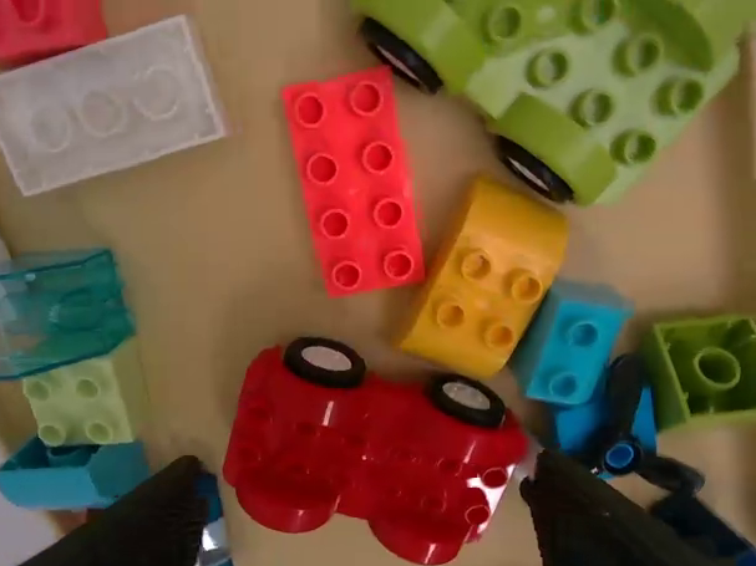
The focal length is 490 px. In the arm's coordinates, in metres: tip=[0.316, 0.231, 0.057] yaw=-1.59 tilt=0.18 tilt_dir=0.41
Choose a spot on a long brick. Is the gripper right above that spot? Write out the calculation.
Long brick: pixel (355, 187)
Spot straight below the gripper: (387, 336)
Offset right in the image ≈ -0.009 m
Offset up in the image ≈ 0.052 m
Image right, in the arm's axes = (cos(yaw), sin(yaw)) = (cos(-1.59), sin(-1.59)) = (-0.019, -1.000)
Image up, in the arm's axes = (-sin(yaw), cos(yaw)) = (1.000, -0.019)
Move = offset right · image right + offset up · image up = -0.009 · (-0.019, -1.000) + 0.052 · (1.000, -0.019) = (0.052, 0.008) m
Target = tip + move = (0.316, 0.231) + (0.052, 0.008) = (0.368, 0.239) m
Length of the move = √(0.052² + 0.008²) = 0.053 m
Lined up (within 0.02 m)? 0.053 ≥ 0.02, so no
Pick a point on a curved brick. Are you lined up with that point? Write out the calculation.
Curved brick: pixel (482, 275)
Spot straight below the gripper: (387, 336)
Offset right in the image ≈ 0.028 m
Offset up in the image ≈ 0.027 m
Image right, in the arm's axes = (cos(yaw), sin(yaw)) = (cos(-1.59), sin(-1.59)) = (-0.019, -1.000)
Image up, in the arm's axes = (-sin(yaw), cos(yaw)) = (1.000, -0.019)
Move = offset right · image right + offset up · image up = 0.028 · (-0.019, -1.000) + 0.027 · (1.000, -0.019) = (0.026, -0.029) m
Target = tip + move = (0.316, 0.231) + (0.026, -0.029) = (0.342, 0.202) m
Length of the move = √(0.026² + (-0.029)²) = 0.039 m
Lined up (within 0.02 m)? 0.039 ≥ 0.02, so no
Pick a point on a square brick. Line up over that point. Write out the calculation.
Square brick: pixel (85, 392)
Spot straight below the gripper: (387, 336)
Offset right in the image ≈ -0.100 m
Offset up in the image ≈ -0.014 m
Image right, in the arm's axes = (cos(yaw), sin(yaw)) = (cos(-1.59), sin(-1.59)) = (-0.019, -1.000)
Image up, in the arm's axes = (-sin(yaw), cos(yaw)) = (1.000, -0.019)
Move = offset right · image right + offset up · image up = -0.100 · (-0.019, -1.000) + (-0.014) · (1.000, -0.019) = (-0.012, 0.100) m
Target = tip + move = (0.316, 0.231) + (-0.012, 0.100) = (0.304, 0.331) m
Length of the move = √((-0.012)² + 0.100²) = 0.101 m
Lined up before the move (within 0.02 m)? 0.101 ≥ 0.02, so no
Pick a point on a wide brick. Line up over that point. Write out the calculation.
Wide brick: pixel (102, 105)
Spot straight below the gripper: (387, 336)
Offset right in the image ≈ -0.080 m
Offset up in the image ≈ 0.075 m
Image right, in the arm's axes = (cos(yaw), sin(yaw)) = (cos(-1.59), sin(-1.59)) = (-0.019, -1.000)
Image up, in the arm's axes = (-sin(yaw), cos(yaw)) = (1.000, -0.019)
Move = offset right · image right + offset up · image up = -0.080 · (-0.019, -1.000) + 0.075 · (1.000, -0.019) = (0.077, 0.079) m
Target = tip + move = (0.316, 0.231) + (0.077, 0.079) = (0.393, 0.310) m
Length of the move = √(0.077² + 0.079²) = 0.110 m
Lined up before the move (within 0.02 m)? 0.110 ≥ 0.02, so no
